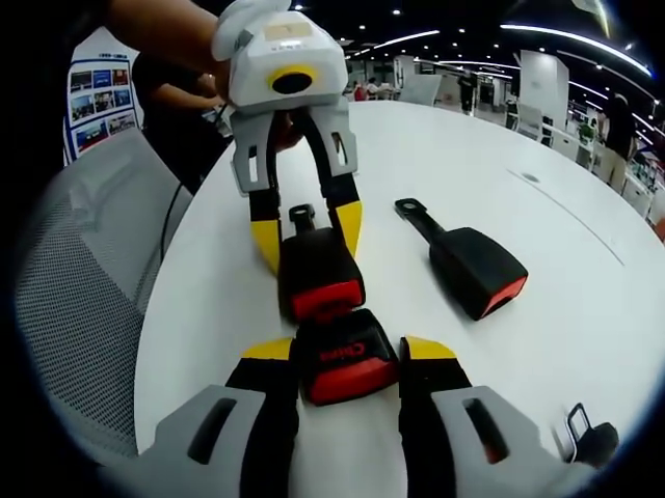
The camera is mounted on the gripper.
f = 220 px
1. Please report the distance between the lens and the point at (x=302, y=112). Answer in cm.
15.0 centimetres.
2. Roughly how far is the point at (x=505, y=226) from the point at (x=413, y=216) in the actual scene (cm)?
11.4 centimetres.
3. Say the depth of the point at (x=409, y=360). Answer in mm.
84 millimetres.
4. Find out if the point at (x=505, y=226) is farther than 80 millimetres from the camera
Yes.
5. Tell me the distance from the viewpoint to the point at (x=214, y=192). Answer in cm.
34.6 centimetres.
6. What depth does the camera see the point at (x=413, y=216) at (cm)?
21.7 centimetres.
